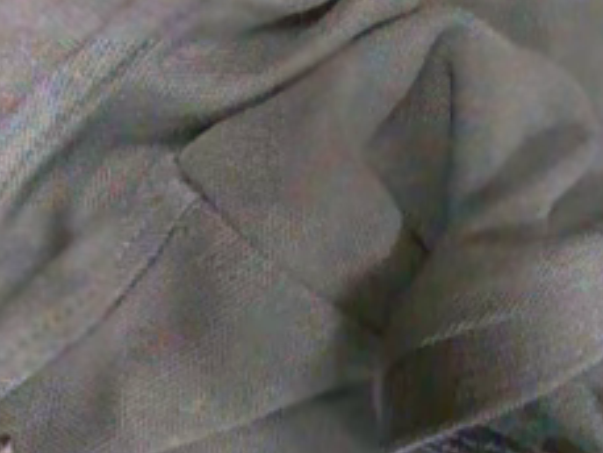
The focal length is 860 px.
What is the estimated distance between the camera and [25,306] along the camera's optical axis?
161 millimetres

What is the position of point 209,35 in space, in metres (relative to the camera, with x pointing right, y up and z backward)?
(-0.018, 0.038, -0.168)

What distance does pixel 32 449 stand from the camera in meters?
0.155

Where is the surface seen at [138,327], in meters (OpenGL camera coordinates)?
(-0.032, -0.020, -0.169)

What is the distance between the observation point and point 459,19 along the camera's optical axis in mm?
182

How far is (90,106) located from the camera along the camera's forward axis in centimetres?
16.3

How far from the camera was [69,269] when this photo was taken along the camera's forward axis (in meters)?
0.163

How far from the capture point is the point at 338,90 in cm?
17.4

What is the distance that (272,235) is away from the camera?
6.59 inches

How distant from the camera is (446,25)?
0.180 meters

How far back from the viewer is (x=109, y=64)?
16.3 cm

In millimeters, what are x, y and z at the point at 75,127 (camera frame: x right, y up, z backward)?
(-44, 19, -163)

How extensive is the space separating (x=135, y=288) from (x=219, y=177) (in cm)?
2.7
